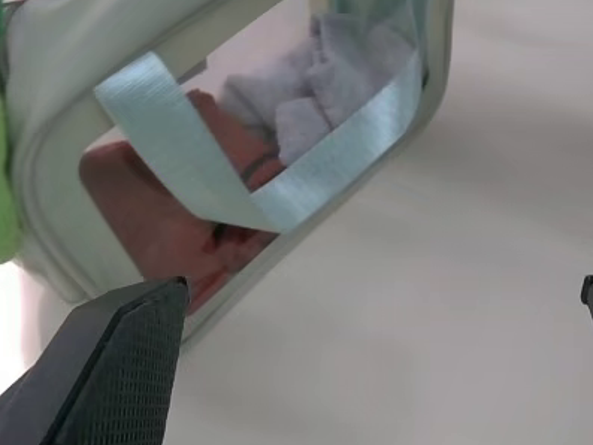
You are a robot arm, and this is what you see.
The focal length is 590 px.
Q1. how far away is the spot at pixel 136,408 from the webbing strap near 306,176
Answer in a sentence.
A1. The distance of the webbing strap near 306,176 from the spot at pixel 136,408 is about 18.2 cm.

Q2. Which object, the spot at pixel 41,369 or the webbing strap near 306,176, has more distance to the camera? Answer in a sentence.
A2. Of the spot at pixel 41,369 and the webbing strap near 306,176, the more distant from the viewpoint is the webbing strap near 306,176.

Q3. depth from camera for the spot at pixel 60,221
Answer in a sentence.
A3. The distance between the lens and the spot at pixel 60,221 is 18.9 cm.

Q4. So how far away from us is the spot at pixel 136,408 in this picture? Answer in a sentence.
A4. The camera is separated from the spot at pixel 136,408 by 7.8 cm.

